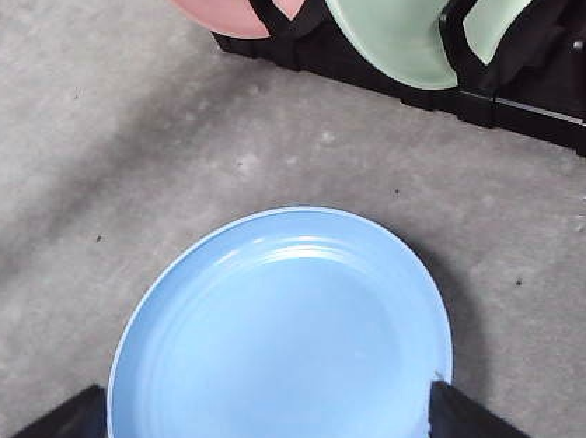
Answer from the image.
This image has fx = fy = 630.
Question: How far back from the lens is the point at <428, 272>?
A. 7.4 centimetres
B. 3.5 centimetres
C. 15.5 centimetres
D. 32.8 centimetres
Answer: D

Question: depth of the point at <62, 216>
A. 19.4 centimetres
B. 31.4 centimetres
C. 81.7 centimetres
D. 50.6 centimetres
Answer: D

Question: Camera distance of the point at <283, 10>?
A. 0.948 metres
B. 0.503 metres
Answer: B

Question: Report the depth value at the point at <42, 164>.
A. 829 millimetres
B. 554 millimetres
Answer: B

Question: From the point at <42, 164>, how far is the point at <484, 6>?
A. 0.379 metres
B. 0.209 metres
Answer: A

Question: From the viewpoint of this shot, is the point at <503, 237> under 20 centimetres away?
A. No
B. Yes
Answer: A

